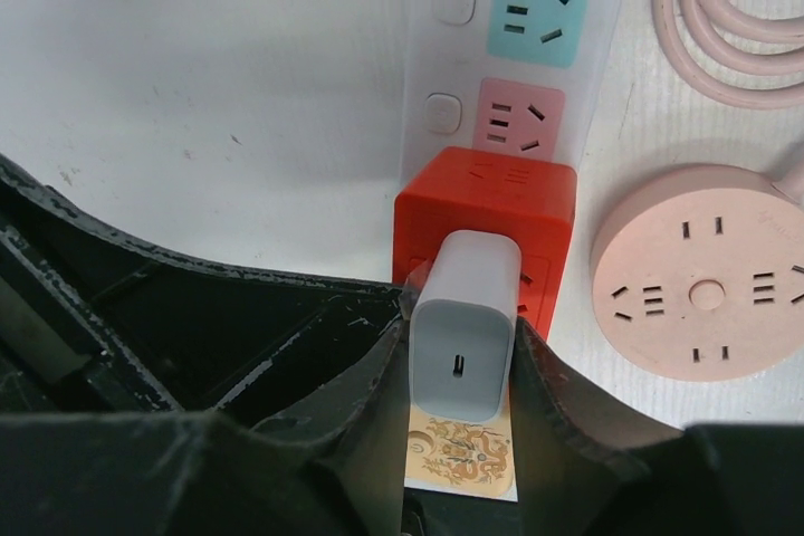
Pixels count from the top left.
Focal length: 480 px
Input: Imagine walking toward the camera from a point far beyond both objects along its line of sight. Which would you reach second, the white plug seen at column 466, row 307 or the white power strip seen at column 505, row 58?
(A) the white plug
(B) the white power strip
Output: (A)
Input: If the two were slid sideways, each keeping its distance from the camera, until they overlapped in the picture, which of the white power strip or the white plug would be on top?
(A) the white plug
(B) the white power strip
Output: (A)
